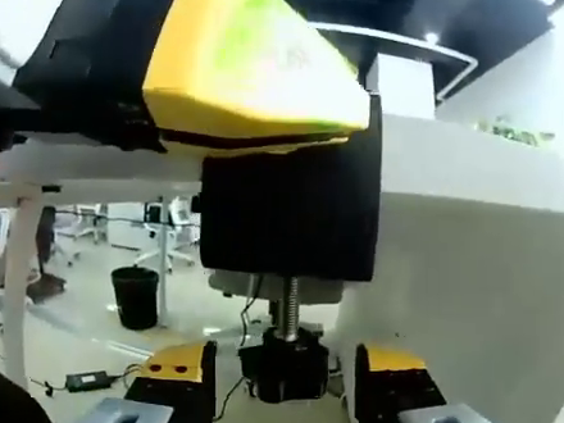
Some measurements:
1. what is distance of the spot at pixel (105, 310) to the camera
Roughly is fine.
48 inches
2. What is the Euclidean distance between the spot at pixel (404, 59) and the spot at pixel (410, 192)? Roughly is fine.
143 inches
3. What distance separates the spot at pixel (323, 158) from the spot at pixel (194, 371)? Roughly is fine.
3 inches
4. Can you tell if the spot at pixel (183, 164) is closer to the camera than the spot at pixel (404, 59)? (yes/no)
yes
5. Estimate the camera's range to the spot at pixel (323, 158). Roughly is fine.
3 inches
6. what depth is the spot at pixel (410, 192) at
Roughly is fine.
3 inches
